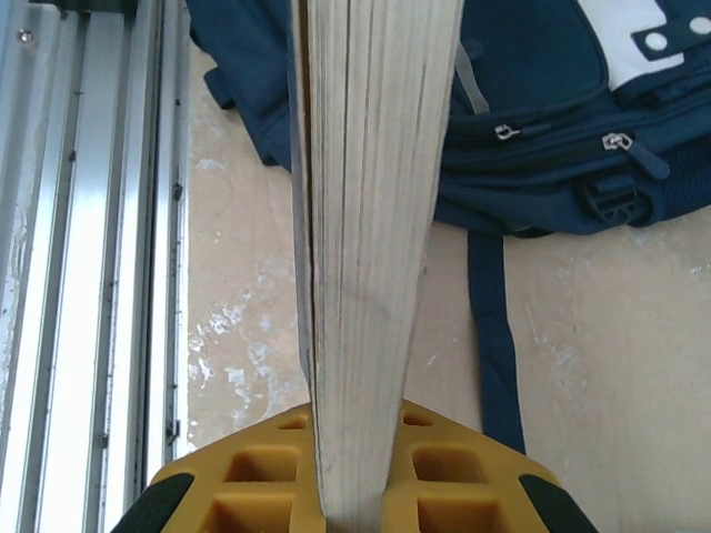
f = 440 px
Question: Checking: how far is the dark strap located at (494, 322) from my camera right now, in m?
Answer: about 0.272 metres

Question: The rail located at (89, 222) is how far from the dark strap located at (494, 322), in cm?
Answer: about 25.4 centimetres

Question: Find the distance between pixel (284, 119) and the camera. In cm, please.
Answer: about 26.3 centimetres

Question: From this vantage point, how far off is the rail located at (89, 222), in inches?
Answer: about 10.3 inches

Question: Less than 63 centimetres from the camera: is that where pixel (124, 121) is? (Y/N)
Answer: Y

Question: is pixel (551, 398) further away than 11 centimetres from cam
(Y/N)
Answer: Y

